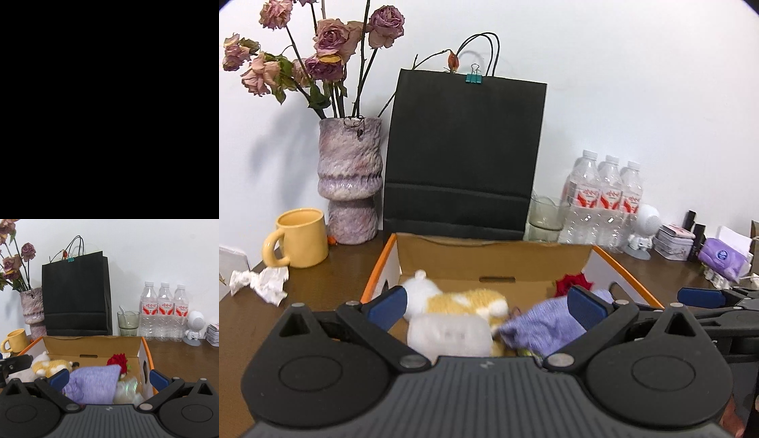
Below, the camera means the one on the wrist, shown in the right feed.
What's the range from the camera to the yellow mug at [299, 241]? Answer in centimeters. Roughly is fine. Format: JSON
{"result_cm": 32}

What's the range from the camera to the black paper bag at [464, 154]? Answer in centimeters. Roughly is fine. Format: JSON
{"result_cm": 41}

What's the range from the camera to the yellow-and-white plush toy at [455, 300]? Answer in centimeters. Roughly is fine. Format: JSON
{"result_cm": 25}

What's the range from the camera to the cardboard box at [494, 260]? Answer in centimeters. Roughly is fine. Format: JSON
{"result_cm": 39}

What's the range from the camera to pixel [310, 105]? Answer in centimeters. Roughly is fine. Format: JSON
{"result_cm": 31}

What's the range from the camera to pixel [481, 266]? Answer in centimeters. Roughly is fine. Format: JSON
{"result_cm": 39}

